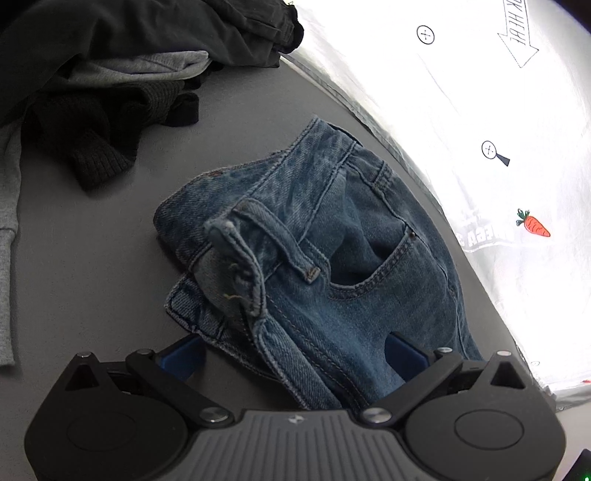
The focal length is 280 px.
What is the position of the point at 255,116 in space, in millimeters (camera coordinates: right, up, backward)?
(-42, 164, -266)

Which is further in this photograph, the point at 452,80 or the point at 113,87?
the point at 452,80

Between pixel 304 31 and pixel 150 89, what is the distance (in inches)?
14.08

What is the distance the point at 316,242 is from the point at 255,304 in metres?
0.056

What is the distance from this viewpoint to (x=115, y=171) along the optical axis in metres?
0.148

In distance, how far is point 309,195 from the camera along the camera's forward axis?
16.6cm

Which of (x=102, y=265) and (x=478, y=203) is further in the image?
(x=478, y=203)

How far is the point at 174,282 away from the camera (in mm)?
161

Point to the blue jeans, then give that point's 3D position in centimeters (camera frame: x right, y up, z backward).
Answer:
(325, 259), at (1.8, 0.5, -16.0)

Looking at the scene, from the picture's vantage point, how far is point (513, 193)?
32.3cm

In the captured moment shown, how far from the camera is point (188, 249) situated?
0.479 feet

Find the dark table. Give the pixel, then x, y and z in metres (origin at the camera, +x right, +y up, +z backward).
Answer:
(92, 259), at (-0.121, 0.005, -0.134)

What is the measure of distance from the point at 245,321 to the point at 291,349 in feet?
0.085

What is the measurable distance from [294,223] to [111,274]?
11.3cm

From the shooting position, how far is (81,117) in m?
0.122

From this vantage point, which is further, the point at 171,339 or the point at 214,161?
the point at 214,161

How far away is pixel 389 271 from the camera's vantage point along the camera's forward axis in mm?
197

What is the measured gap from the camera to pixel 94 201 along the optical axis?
0.471 ft

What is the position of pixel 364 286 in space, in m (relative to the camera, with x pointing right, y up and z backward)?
(0.048, -0.013, -0.188)
